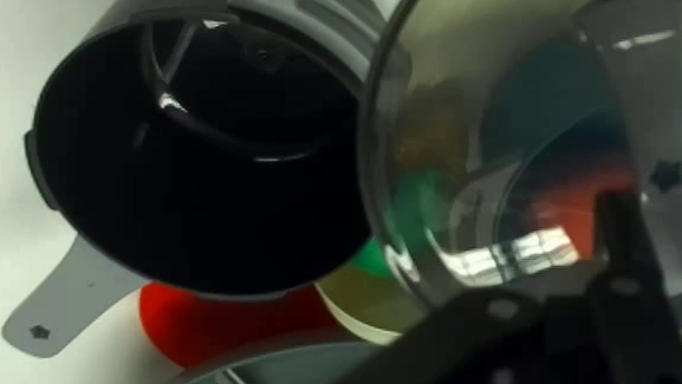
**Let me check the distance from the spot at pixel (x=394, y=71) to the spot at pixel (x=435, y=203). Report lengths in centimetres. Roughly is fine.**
Estimated: 3 centimetres.

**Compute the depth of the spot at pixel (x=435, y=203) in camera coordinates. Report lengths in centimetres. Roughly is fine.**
Its depth is about 18 centimetres.

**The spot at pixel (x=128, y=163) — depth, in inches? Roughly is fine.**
Close to 13 inches.

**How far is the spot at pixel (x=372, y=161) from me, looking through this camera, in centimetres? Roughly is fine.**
Estimated at 18 centimetres.

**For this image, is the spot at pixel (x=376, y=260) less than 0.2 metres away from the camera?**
Nope.

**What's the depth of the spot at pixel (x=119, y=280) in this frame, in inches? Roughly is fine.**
Depth: 13 inches.

